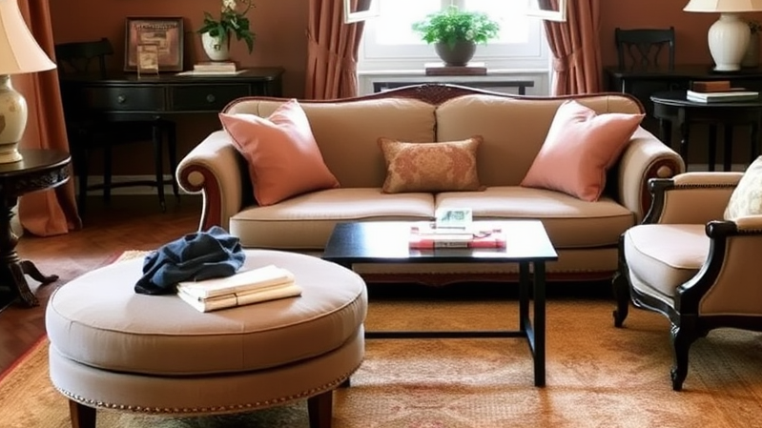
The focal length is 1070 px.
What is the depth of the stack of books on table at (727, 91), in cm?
557.0
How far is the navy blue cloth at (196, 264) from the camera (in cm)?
321.5
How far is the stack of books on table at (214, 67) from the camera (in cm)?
610.5
